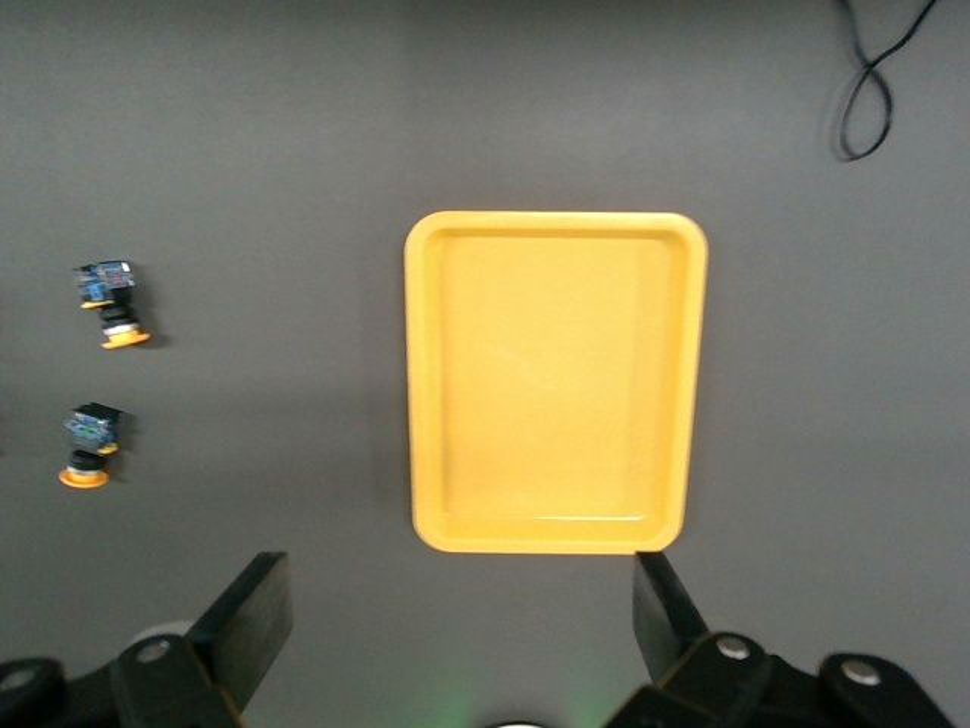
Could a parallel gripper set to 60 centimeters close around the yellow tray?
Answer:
Yes
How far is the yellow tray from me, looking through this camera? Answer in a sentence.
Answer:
The depth is 55.5 centimeters.
